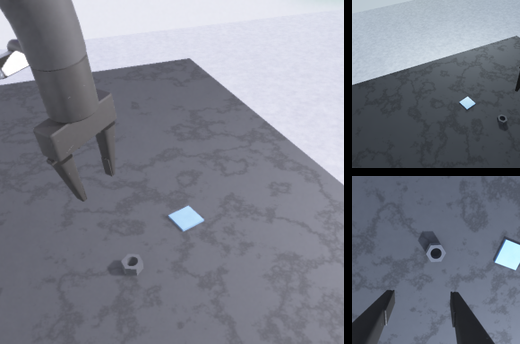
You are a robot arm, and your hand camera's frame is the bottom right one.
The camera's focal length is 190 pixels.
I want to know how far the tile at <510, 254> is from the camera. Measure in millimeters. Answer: ~377 mm
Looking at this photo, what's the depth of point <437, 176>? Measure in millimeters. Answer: ~317 mm
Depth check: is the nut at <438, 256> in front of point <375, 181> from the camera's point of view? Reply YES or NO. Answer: NO
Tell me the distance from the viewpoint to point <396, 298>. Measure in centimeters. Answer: ~38.3 cm
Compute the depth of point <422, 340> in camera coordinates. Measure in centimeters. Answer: ~42.4 cm
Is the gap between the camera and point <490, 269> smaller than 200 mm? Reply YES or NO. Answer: NO
